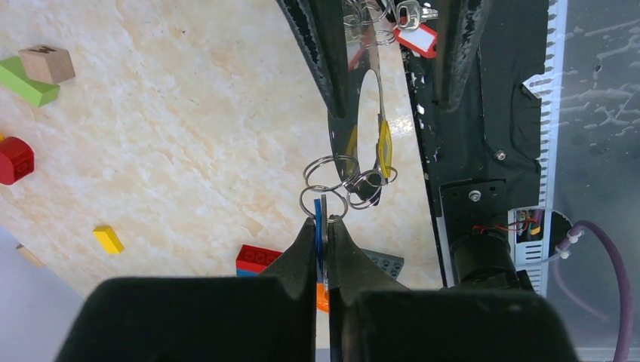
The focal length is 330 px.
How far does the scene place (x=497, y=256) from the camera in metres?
0.367

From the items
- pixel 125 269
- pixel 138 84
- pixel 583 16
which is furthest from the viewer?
pixel 125 269

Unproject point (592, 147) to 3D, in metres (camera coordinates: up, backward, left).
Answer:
(0.034, -0.321, -0.266)

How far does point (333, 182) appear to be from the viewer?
0.402 m

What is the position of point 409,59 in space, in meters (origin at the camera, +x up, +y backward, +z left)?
(0.115, -0.306, -0.079)

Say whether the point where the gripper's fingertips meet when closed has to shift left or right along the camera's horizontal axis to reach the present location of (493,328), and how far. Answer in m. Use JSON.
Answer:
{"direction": "right", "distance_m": 0.016}

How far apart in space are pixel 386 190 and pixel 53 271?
674 mm

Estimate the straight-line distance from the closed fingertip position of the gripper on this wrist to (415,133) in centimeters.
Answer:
23.2

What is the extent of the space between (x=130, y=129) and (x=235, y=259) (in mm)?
241

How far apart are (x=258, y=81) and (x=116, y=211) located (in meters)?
0.328

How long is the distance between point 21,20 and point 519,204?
578 mm

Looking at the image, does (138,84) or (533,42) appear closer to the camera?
(533,42)

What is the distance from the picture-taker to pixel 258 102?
354 mm

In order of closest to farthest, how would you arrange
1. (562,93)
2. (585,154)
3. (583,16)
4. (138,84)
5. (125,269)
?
(583,16)
(562,93)
(585,154)
(138,84)
(125,269)

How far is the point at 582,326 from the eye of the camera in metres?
0.479

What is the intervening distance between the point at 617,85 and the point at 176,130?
451 millimetres

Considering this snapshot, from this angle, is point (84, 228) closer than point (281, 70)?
No

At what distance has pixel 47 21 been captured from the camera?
33.7 centimetres

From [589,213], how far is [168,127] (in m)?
0.499

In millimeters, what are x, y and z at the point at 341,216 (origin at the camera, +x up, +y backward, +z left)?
(-45, -422, -21)

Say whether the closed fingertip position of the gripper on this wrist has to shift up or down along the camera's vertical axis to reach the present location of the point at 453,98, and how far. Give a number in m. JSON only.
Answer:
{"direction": "up", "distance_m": 0.043}

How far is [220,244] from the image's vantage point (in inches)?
19.63

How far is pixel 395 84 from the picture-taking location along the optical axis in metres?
0.322

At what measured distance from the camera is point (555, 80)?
0.956 ft

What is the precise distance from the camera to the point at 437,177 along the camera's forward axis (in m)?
0.374

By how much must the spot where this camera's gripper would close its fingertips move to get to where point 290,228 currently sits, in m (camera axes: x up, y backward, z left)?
(-0.046, -0.307, 0.048)

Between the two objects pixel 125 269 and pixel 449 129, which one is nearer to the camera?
pixel 449 129
